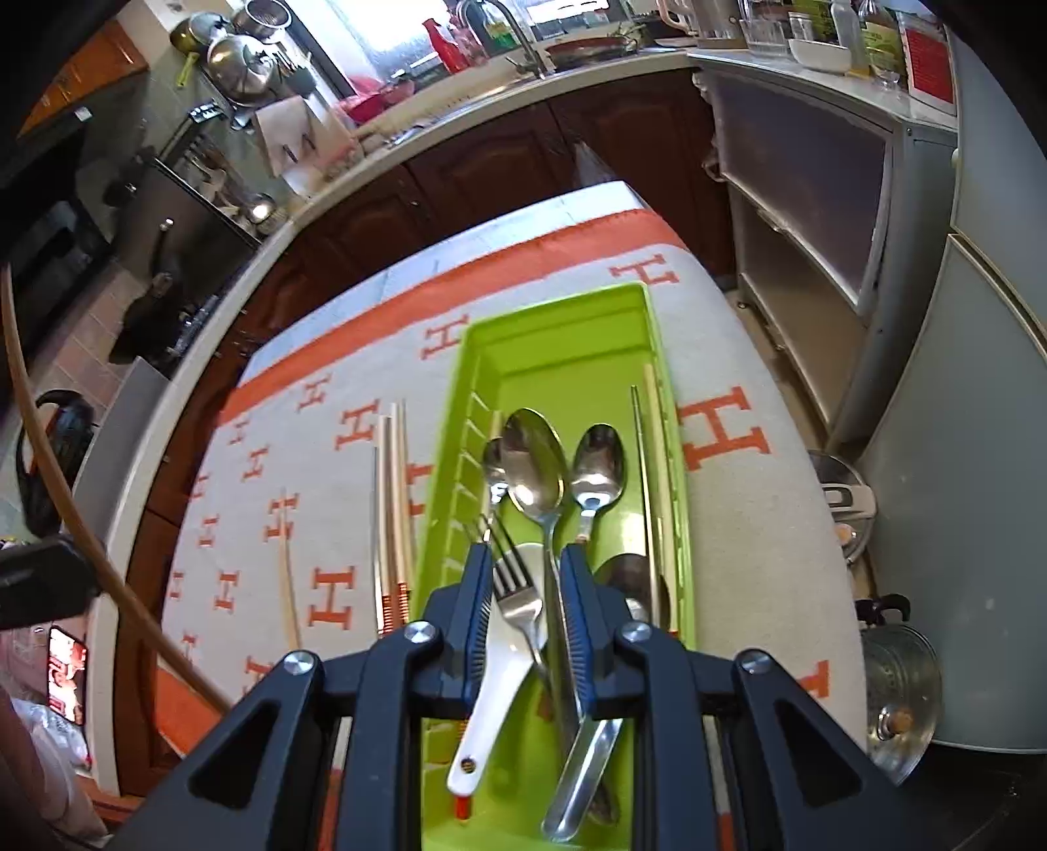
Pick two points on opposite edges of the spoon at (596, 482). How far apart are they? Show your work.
Actual size ~ 6.0 cm
Endpoints: (588, 541), (605, 424)
Size in the image = sqrt((605 - 588)**2 + (541 - 424)**2) = 118 px
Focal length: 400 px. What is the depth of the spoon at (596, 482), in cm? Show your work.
Depth = focal length * actual size / size in the image = 400 * 6.0 / 118 = 20.3 cm
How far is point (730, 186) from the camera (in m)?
0.734
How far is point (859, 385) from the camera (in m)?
0.499
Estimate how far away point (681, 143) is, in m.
0.693
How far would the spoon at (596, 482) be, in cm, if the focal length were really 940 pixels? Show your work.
Depth = focal length * actual size / size in the image = 940 * 6.0 / 118 = 47.8 cm
